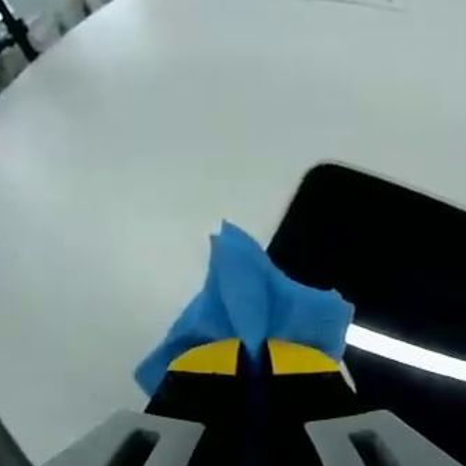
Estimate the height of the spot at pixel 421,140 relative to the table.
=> 0.0 inches
